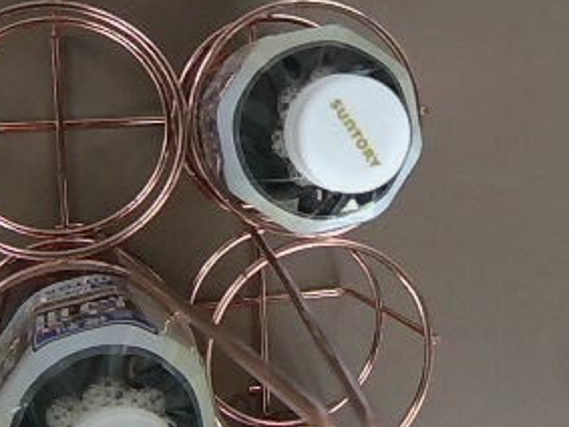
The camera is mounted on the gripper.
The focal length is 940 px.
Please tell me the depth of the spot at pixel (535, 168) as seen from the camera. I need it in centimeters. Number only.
48.4
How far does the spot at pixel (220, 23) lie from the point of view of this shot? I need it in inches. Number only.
17.4
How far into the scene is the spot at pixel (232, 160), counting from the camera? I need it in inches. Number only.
10.9
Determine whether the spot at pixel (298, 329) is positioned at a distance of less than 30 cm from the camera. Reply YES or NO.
NO
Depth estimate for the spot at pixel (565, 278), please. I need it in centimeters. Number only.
49.3
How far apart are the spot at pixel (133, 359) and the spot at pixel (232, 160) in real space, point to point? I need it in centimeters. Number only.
6.2
